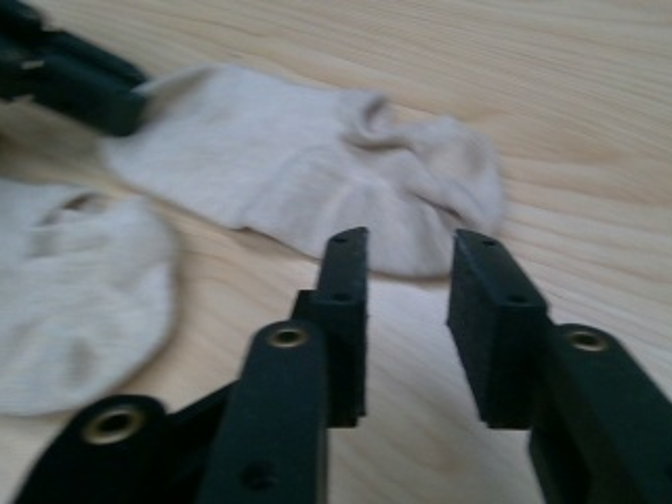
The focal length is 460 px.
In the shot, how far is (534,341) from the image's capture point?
0.072 meters

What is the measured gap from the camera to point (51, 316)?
16.3 centimetres

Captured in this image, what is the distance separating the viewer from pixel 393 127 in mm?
184

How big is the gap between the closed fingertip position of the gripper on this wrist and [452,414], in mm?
41

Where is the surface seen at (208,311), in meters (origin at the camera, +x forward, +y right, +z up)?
(0.153, -0.041, -0.020)

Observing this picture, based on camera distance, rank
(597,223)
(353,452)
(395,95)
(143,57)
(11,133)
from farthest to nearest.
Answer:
(143,57)
(11,133)
(395,95)
(597,223)
(353,452)

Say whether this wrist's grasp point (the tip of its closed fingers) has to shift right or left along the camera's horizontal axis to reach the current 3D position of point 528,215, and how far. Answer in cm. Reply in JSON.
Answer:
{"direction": "right", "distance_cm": 4.9}

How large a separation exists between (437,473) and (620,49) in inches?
7.77

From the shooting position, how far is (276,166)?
18.2 cm

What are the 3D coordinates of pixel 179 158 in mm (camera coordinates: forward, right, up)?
(198, -65, 40)

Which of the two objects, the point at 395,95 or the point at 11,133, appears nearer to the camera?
the point at 395,95

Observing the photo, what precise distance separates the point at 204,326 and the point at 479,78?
6.06 inches

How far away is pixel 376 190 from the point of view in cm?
16.4

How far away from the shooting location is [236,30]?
0.252 m

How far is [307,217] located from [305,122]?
5.1 centimetres

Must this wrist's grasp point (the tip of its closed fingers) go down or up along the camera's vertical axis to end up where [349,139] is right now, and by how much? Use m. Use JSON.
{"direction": "up", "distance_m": 0.050}

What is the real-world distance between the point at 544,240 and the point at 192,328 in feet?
0.390

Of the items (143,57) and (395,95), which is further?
(143,57)

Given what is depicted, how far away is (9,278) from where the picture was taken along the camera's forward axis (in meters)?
0.175

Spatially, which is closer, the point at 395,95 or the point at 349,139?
the point at 349,139

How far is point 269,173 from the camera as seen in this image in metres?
0.181

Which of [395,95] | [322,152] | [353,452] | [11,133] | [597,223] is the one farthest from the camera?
[11,133]

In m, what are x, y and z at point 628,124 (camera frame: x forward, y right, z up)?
(0.169, 0.115, 0.050)

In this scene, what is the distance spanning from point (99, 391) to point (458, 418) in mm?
107

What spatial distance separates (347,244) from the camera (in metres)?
0.094

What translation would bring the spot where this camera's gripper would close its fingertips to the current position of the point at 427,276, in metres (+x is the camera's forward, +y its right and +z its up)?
(0.035, 0.012, -0.001)

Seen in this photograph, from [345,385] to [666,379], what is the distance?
97 millimetres
